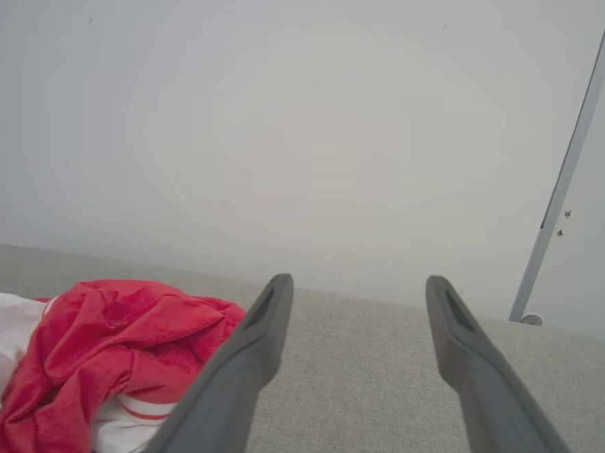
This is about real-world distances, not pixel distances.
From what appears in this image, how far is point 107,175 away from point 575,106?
0.810 metres

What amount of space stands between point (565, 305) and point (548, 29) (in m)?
0.530

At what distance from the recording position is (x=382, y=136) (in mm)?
546

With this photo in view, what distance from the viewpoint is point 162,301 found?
0.916ft

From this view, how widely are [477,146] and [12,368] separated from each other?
596 millimetres

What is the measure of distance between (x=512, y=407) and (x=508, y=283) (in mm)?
639

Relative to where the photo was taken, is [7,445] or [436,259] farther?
[436,259]

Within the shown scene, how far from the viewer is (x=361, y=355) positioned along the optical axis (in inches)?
13.52

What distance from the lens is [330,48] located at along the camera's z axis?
20.15 inches

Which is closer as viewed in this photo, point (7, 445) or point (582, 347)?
point (7, 445)

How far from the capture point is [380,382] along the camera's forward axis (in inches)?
12.16

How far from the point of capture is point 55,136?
64.8cm

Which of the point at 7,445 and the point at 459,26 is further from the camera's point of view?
the point at 459,26

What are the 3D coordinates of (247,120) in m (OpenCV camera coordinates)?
(-0.087, -0.174, 0.575)

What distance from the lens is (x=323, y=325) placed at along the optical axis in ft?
1.289

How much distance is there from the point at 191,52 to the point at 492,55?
18.36 inches

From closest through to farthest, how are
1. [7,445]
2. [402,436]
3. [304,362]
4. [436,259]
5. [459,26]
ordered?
[7,445] → [402,436] → [304,362] → [459,26] → [436,259]

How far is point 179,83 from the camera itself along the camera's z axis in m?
0.572

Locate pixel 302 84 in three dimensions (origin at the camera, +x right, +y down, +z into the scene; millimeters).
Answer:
(1, -224, 539)

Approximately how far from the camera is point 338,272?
2.110ft

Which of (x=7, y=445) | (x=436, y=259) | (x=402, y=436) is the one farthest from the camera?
(x=436, y=259)

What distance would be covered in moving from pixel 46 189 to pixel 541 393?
84.0 centimetres

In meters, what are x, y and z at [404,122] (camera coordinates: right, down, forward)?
(0.167, -0.169, 0.533)
